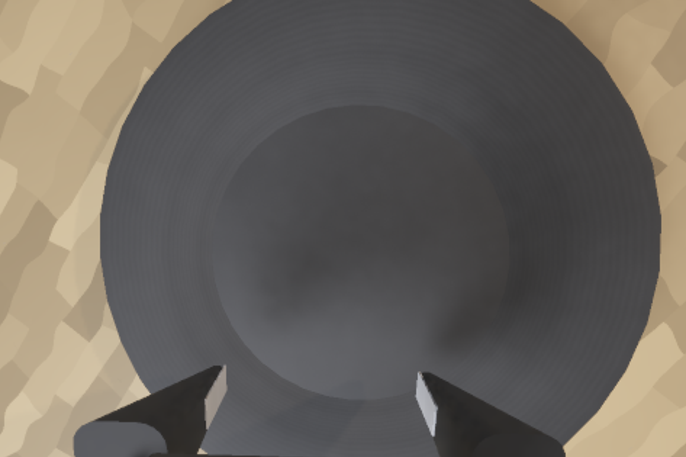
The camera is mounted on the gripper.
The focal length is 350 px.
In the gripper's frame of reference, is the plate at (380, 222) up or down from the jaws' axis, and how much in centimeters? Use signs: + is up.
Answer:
+7.0
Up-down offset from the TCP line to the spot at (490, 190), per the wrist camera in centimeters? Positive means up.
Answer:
+8.5
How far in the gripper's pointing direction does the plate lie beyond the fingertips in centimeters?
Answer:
2.7
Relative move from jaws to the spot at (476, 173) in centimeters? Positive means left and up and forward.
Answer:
[-7.2, +9.3, +2.3]
